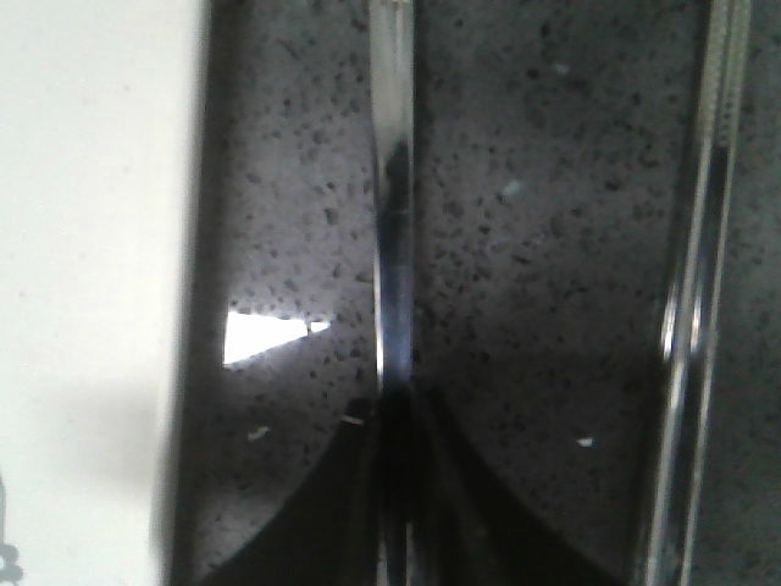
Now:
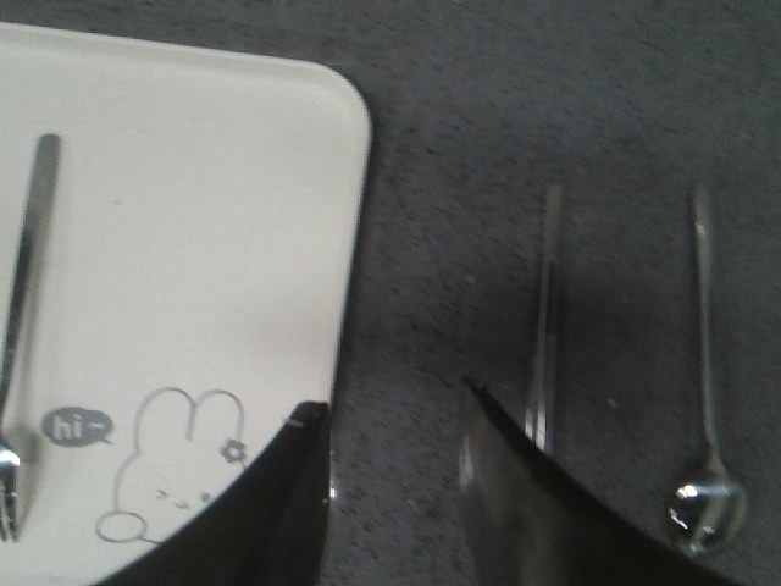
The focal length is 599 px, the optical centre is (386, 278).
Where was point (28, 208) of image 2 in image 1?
out of view
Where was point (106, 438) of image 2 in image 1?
out of view
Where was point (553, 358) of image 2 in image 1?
[704, 380]
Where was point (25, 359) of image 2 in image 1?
out of view
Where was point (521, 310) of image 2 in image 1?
[635, 266]
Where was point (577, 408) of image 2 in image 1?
[749, 492]
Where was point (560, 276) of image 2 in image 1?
[743, 182]
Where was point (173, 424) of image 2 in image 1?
out of view
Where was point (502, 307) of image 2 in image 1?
[587, 256]
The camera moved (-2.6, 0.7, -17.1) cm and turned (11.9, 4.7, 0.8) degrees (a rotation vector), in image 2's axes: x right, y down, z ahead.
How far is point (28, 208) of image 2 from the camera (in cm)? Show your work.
Match in image 1: out of view, so can't triangulate
Depth by eye ≈ 28.3 cm
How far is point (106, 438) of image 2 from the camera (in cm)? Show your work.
Match in image 1: out of view, so can't triangulate
Depth by eye ≈ 27.6 cm
